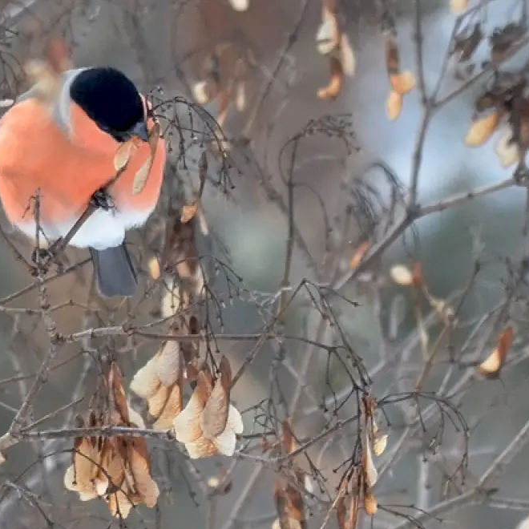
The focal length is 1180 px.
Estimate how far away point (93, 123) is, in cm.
62.9
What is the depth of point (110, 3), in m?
0.876
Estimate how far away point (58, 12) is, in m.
0.813
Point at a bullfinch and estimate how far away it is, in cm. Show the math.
Position in the image: (80, 167)
Edges: (61, 73), (109, 296)
Size in the image = √((109 − 61)² + (296 − 73)²) = 228 px
Real size ≈ 12.5 cm
Distance = focal length × real size ÷ size in the image = 1180 × 12.5 ÷ 228 = 64.7 cm
